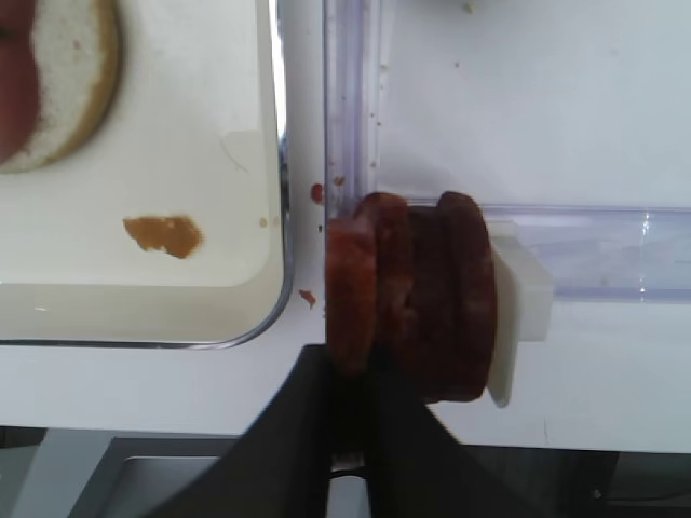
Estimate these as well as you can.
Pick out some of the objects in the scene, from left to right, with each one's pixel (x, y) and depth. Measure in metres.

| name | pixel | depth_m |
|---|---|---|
| bread slice with sausage | [75, 45] | 0.149 |
| brown food crumb | [179, 236] | 0.184 |
| brown food crumb | [316, 193] | 0.179 |
| white plastic block | [525, 288] | 0.140 |

